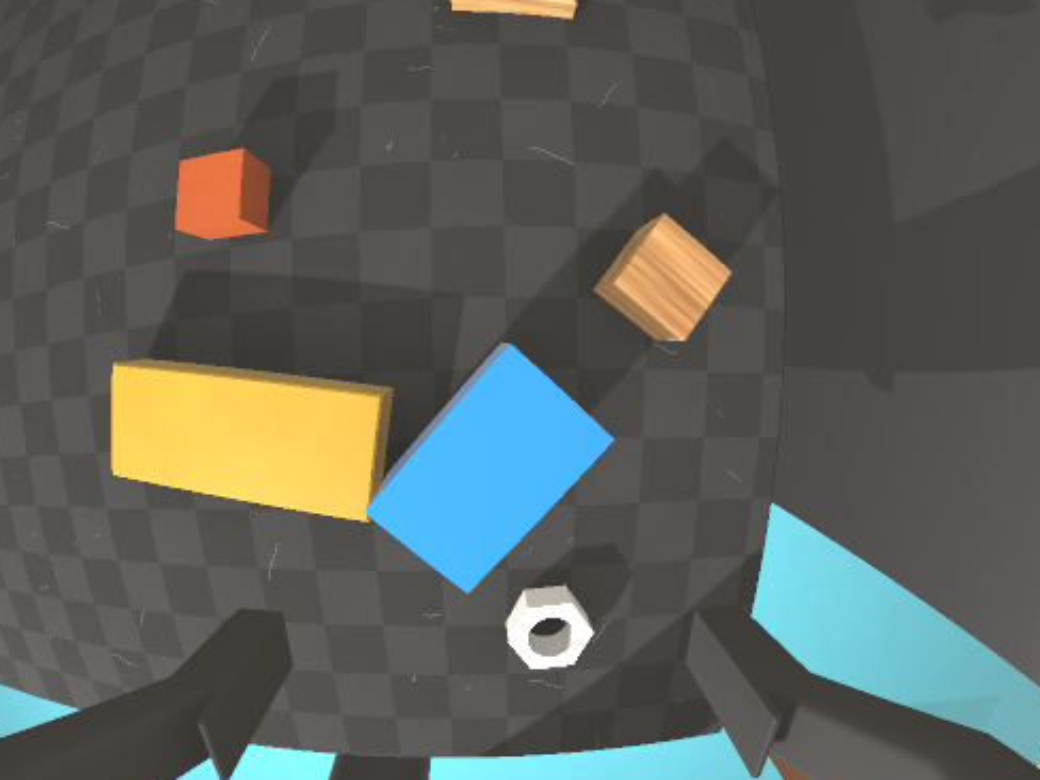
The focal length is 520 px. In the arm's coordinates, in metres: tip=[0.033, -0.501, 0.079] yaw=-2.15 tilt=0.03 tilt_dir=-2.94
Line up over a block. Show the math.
Block: pixel (486, 467)
Where the gripper would land: (481, 492)
Offset right in the picture ≈ 0.003 m
Offset up in the picture ≈ 0.009 m
Picture right, in the arm's axes = (cos(yaw), sin(yaw)) = (cos(-2.15), sin(-2.15)) = (-0.547, -0.837)
Picture up, in the arm's axes = (-sin(yaw), cos(yaw)) = (0.837, -0.547)
Move = offset right × picture right + offset up × picture up = 0.003 × (-0.547, -0.837) + 0.009 × (0.837, -0.547) = (0.006, -0.007) m
Goal = tip + move = (0.033, -0.501) + (0.006, -0.007) = (0.039, -0.508) m
Distance to move = √(0.006² + (-0.007)²) = 0.009 m
Lined up to begin with (within 0.02 m)? 0.009 < 0.02, so yes
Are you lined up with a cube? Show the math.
Cube: pixel (663, 280)
Where the gripper would land: (481, 492)
Offset right in the picture ≈ 0.077 m
Offset up in the picture ≈ 0.081 m
Picture right, in the arm's axes = (cos(yaw), sin(yaw)) = (cos(-2.15), sin(-2.15)) = (-0.547, -0.837)
Picture up, in the arm's axes = (-sin(yaw), cos(yaw)) = (0.837, -0.547)
Move = offset right × picture right + offset up × picture up = 0.077 × (-0.547, -0.837) + 0.081 × (0.837, -0.547) = (0.026, -0.109) m
Goal = tip + move = (0.033, -0.501) + (0.026, -0.109) = (0.059, -0.610) m
Distance to move = √(0.026² + (-0.109)²) = 0.112 m
Lined up (within 0.02 m)? 0.112 ≥ 0.02, so no
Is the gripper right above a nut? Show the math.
Nut: pixel (550, 644)
Where the gripper would land: (481, 492)
Offset right in the picture ≈ 0.037 m
Offset up in the picture ≈ -0.104 m
Picture right, in the arm's axes = (cos(yaw), sin(yaw)) = (cos(-2.15), sin(-2.15)) = (-0.547, -0.837)
Picture up, in the arm's axes = (-sin(yaw), cos(yaw)) = (0.837, -0.547)
Move = offset right × picture right + offset up × picture up = 0.037 × (-0.547, -0.837) + (-0.104) × (0.837, -0.547) = (-0.107, 0.026) m
Goal = tip + move = (0.033, -0.501) + (-0.107, 0.026) = (-0.074, -0.475) m
Distance to move = √((-0.107)² + 0.026²) = 0.110 m
Lined up (within 0.02 m)? 0.110 ≥ 0.02, so no
